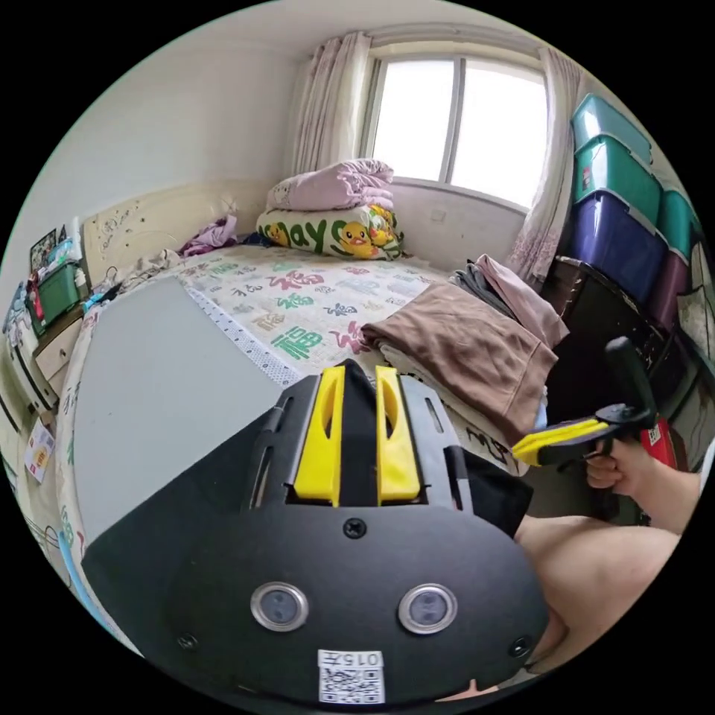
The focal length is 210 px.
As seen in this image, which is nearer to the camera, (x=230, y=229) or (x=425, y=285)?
(x=425, y=285)

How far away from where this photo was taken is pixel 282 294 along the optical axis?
30.45 inches

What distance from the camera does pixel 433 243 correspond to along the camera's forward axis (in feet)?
5.138

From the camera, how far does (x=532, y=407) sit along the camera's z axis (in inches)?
14.37

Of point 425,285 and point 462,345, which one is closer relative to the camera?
point 462,345

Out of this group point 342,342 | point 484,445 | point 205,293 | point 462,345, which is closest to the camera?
point 484,445

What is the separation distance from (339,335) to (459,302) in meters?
0.368

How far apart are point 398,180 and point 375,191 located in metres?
0.602

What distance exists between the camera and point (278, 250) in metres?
1.446

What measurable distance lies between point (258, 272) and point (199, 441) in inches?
39.58

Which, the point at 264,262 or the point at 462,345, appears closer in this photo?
the point at 462,345

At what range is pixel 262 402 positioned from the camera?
0.373 m

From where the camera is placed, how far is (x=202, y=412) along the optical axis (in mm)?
332

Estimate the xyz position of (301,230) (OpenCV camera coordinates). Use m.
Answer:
(-0.418, -0.974, 1.307)

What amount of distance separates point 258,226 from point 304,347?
5.865ft

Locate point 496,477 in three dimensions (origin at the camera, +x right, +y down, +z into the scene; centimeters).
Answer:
(23.5, 19.3, 28.0)

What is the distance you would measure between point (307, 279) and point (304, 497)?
0.999 metres

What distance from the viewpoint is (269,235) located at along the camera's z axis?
154.3 cm

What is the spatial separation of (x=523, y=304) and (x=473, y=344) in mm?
467

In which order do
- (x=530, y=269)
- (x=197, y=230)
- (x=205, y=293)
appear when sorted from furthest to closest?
1. (x=197, y=230)
2. (x=530, y=269)
3. (x=205, y=293)

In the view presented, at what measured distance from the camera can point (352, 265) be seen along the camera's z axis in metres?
1.218

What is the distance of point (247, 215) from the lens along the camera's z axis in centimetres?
181.8

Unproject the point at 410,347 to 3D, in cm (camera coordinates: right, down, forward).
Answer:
(11.5, -3.9, 45.9)
